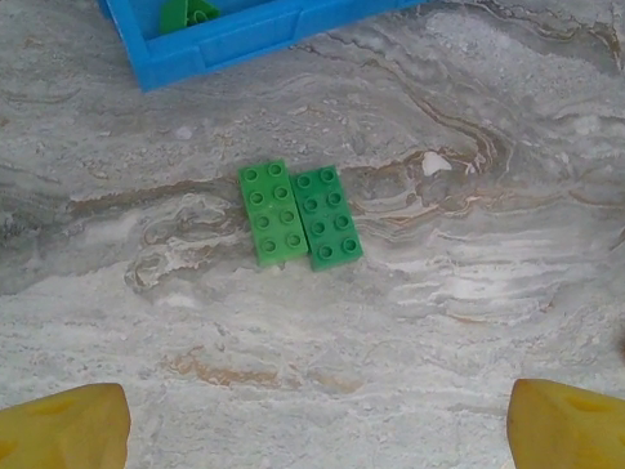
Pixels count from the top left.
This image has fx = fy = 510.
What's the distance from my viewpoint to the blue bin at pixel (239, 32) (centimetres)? approximately 31.4 centimetres
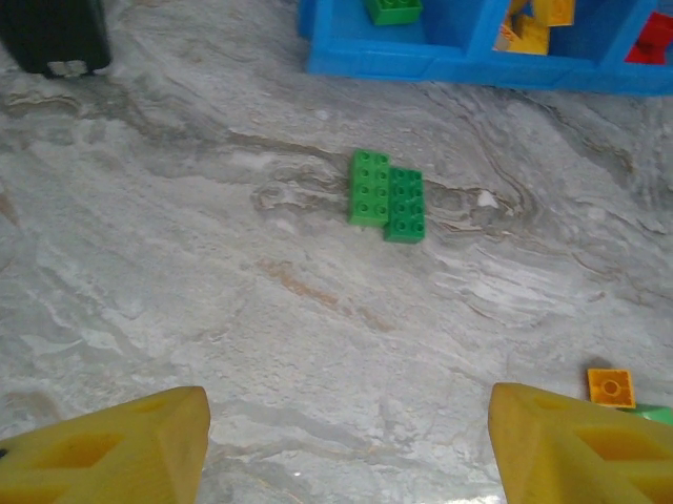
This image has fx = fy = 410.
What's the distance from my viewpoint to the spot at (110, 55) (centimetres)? approximately 32.2 centimetres
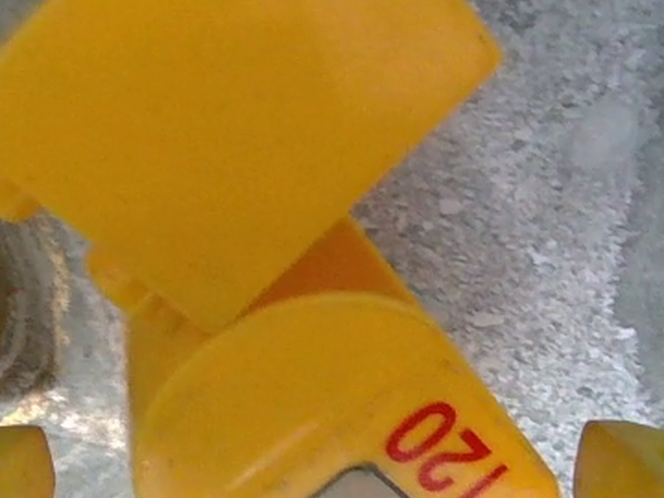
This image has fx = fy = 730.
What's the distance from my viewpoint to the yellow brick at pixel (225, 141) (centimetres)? approximately 6.1 centimetres
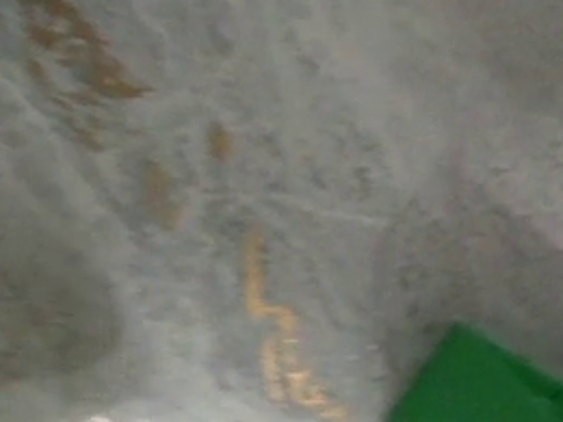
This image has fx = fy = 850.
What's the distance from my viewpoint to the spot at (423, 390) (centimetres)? approximately 12.2 centimetres
